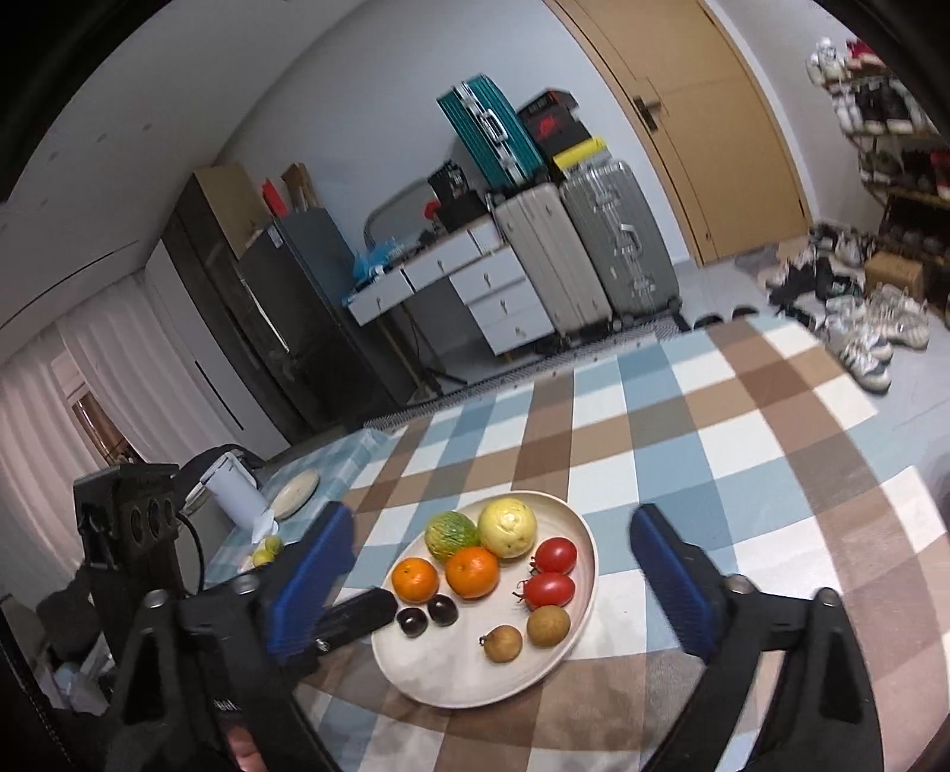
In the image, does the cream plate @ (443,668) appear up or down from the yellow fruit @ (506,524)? down
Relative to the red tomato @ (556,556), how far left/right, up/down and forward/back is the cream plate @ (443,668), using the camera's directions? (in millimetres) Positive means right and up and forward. (-85, -95, -19)
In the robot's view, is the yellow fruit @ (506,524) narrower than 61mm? Yes.
